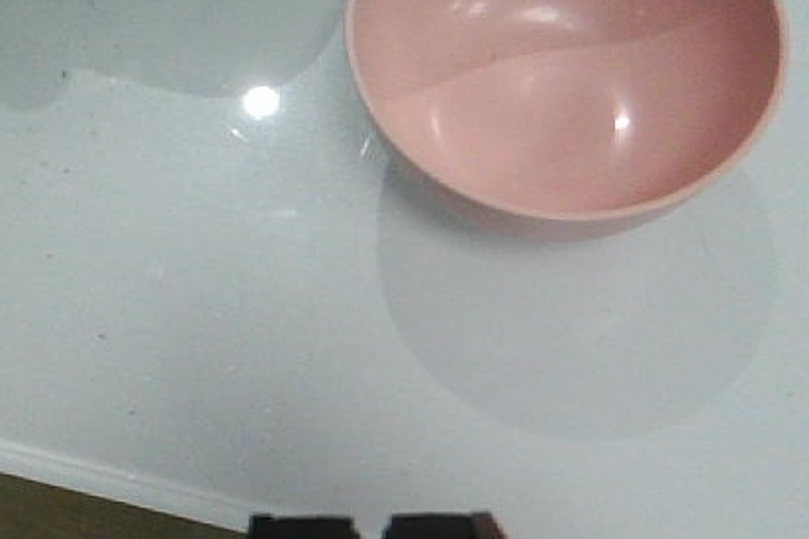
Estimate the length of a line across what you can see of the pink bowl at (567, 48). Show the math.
Actual size ≈ 13.7 cm
Edge pixels: (349, 49), (784, 49)
Apparent size = 784 − 349 = 435 px
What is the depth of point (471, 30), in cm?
34.4
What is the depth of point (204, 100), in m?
0.357
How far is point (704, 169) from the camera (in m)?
0.301
